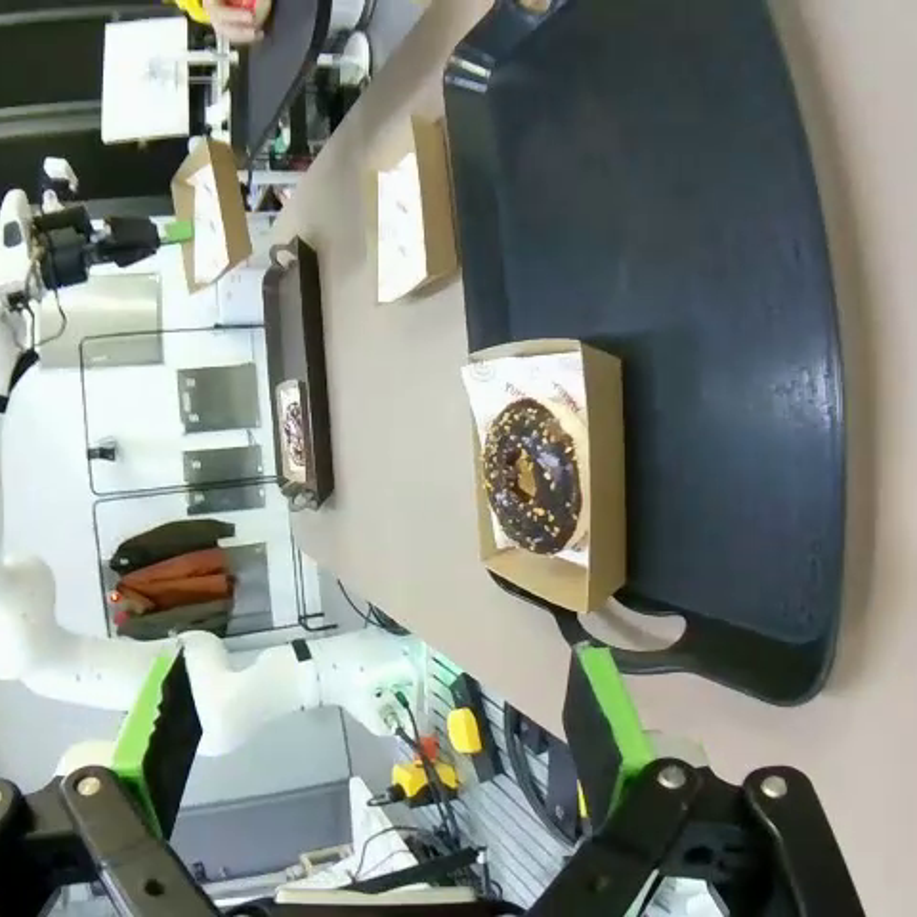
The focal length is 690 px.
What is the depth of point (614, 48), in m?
0.312
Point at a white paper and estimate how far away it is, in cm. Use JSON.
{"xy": [144, 94], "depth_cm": 283.9}
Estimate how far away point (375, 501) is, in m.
0.798
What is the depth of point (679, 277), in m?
0.302
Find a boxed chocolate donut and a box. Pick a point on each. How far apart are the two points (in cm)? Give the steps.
Boxed chocolate donut: pixel (543, 396), depth: about 38.7 cm
Box: pixel (577, 587), depth: about 37.4 cm
Offset in the image plane: about 11.0 cm
Depth offset = 38.7 - 37.4 = 1.3 cm
Total distance = sqrt(offset in the image plane^2 + depth offset^2) = sqrt(11.0^2 + 1.3^2) = 11.1 cm
